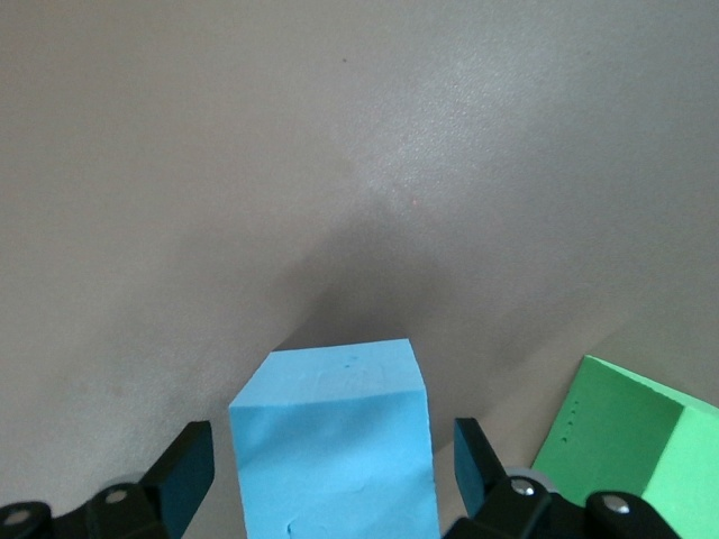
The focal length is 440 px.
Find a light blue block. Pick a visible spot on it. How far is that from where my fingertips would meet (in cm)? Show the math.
Where the fingertips would meet: at (333, 429), depth ≈ 16.4 cm
Light blue block: at (330, 421), depth ≈ 13.2 cm
Forward = object depth − fingertip depth = 13.2 − 16.4 = -3.2 cm
Right of the fingertips ≈ 0.1 cm
Down from the fingertips ≈ -1.4 cm
Straight-line distance = √(forward² + right² + down²) = √((-3.2)² + 0.1² + (-1.4)²) = 3.5 cm
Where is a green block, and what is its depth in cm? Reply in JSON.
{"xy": [627, 432], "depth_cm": 15.0}
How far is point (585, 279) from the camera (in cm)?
18.5
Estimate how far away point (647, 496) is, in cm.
13.4
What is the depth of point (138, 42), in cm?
17.7
